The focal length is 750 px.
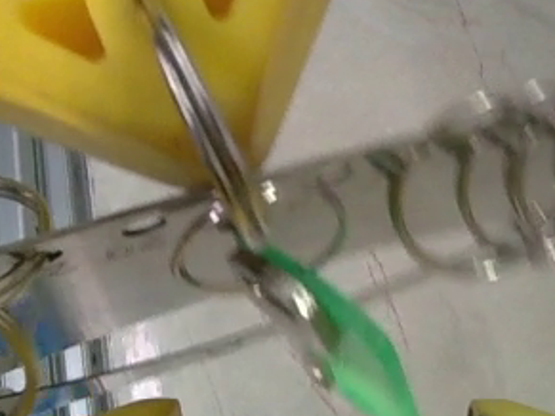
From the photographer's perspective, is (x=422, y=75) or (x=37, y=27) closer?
(x=37, y=27)

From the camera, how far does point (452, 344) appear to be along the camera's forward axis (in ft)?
0.749

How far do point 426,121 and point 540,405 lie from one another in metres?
0.101

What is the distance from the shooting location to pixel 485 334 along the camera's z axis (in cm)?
22.7

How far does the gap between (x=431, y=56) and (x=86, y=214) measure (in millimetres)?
139

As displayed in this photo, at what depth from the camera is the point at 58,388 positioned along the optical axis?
0.804 feet

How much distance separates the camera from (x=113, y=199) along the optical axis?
0.275m

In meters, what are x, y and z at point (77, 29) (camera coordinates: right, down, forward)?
(-0.016, -0.014, 0.060)

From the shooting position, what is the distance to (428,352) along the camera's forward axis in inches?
9.00

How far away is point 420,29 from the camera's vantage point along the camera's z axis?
0.276m

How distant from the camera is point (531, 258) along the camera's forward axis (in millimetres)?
233

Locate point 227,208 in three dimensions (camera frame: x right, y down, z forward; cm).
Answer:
(-0.4, 0.0, 6.5)

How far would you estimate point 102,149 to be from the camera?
65mm

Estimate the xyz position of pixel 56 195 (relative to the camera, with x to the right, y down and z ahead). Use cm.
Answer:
(-8.2, -0.5, 28.2)

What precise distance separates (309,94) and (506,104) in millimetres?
71

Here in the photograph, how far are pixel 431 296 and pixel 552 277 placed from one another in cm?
3.7

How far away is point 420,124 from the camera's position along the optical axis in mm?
260

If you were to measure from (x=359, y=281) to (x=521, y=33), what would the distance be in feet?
0.361

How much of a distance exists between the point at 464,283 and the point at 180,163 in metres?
0.188
